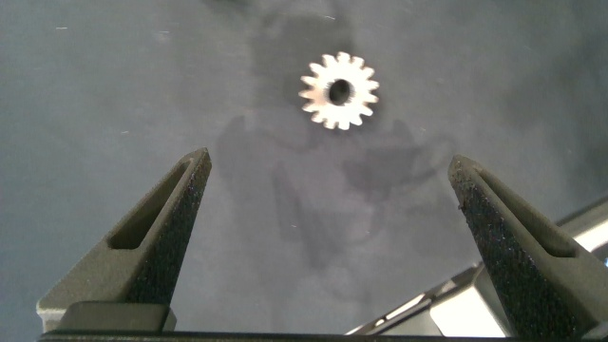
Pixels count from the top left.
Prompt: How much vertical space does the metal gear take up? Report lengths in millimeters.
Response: It's 25 mm tall.

